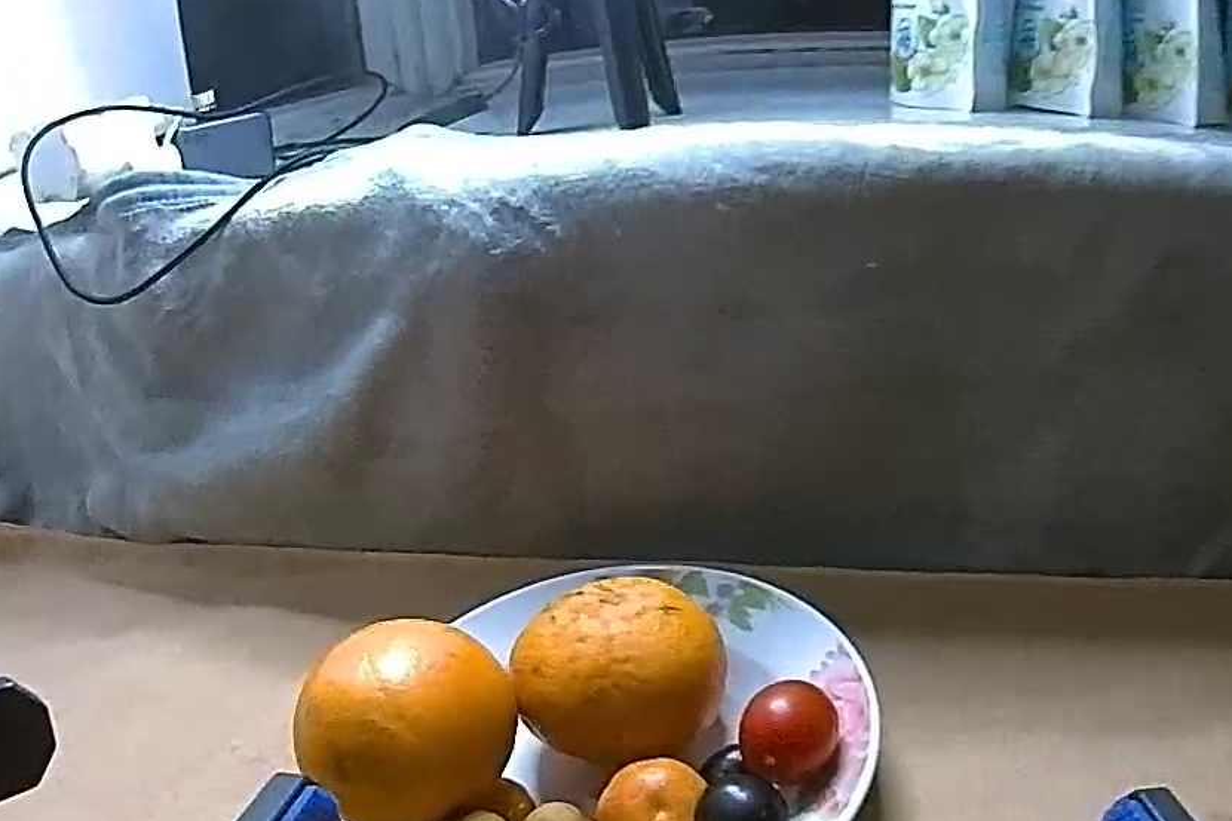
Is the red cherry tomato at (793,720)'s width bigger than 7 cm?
no
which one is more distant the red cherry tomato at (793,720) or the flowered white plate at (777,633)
the flowered white plate
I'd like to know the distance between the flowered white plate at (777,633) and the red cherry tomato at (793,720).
roughly 6.7 cm
